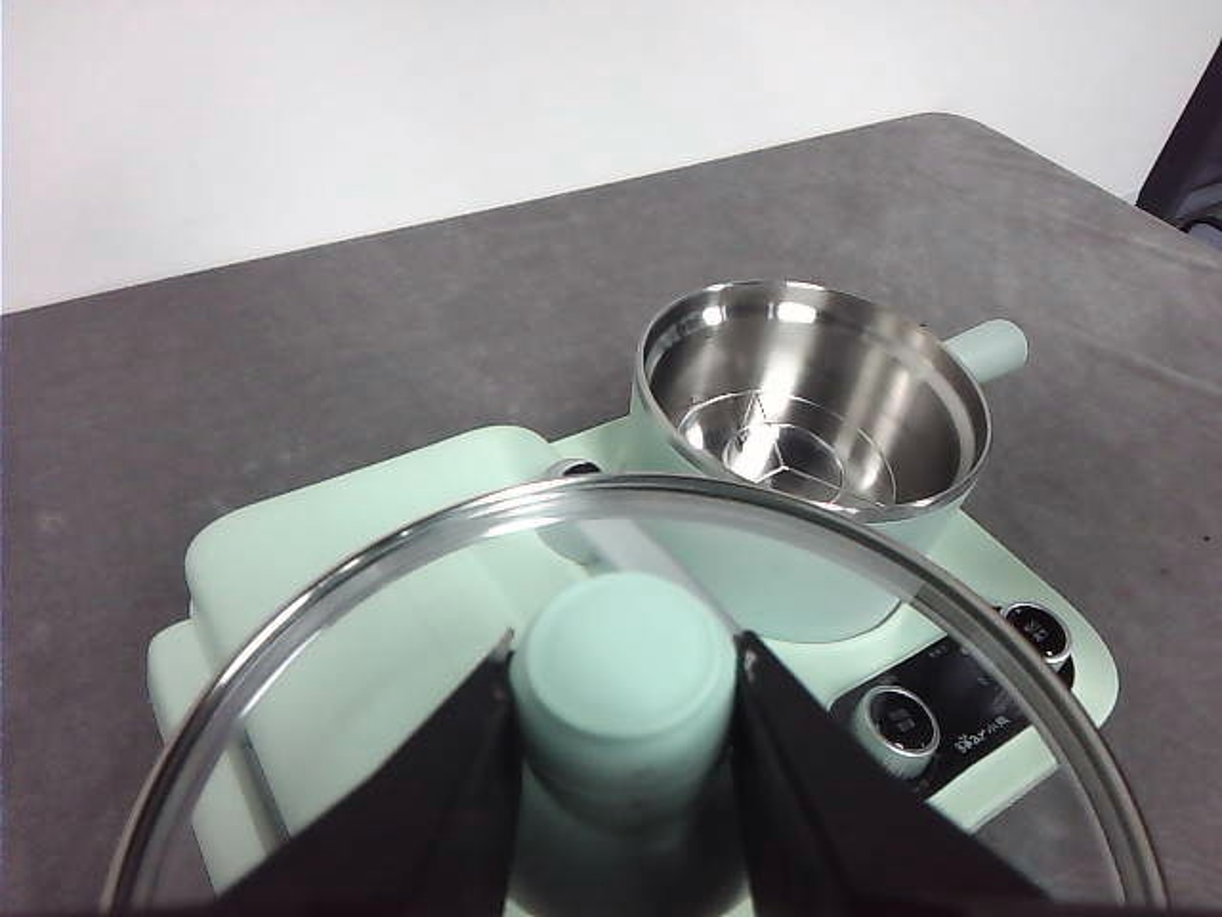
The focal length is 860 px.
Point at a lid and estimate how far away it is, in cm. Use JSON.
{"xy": [468, 686], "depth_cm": 10.4}
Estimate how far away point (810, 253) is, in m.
0.742
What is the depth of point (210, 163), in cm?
58.7
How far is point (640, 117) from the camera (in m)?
0.765
